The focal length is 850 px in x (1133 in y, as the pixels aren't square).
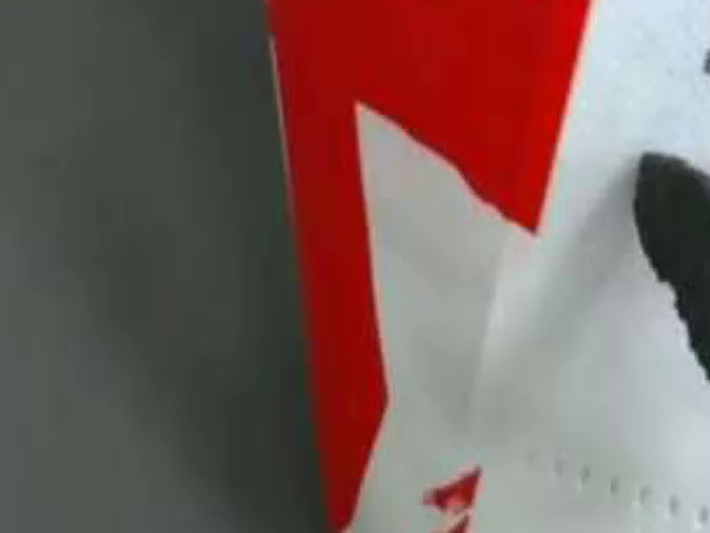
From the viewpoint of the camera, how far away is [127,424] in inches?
10.85

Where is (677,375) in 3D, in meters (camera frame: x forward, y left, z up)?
(0.148, -0.052, -0.013)

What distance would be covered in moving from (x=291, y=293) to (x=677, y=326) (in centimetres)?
18.8

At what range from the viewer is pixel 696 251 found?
0.384 ft

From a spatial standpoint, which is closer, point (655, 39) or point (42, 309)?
point (655, 39)

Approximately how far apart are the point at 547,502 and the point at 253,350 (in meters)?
0.152

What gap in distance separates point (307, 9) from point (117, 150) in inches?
7.76

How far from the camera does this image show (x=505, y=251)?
0.142m

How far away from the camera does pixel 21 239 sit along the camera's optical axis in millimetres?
306

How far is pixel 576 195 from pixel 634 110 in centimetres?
1.3

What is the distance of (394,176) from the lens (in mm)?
155

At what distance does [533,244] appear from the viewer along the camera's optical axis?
0.140 m

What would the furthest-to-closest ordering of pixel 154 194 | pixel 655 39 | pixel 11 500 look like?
pixel 154 194 > pixel 11 500 > pixel 655 39

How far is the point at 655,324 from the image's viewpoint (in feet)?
0.473

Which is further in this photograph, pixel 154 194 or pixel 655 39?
pixel 154 194

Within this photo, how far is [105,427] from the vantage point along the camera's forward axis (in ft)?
0.897

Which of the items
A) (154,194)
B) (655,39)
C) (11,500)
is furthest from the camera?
(154,194)

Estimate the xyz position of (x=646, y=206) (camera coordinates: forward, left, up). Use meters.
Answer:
(0.132, -0.042, 0.007)

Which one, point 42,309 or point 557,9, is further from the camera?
point 42,309

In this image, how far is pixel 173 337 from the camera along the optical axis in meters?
0.296

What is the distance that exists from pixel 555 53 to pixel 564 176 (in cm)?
1.5

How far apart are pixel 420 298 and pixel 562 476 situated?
35 mm

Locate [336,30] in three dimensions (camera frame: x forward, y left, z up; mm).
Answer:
(155, 4, 32)
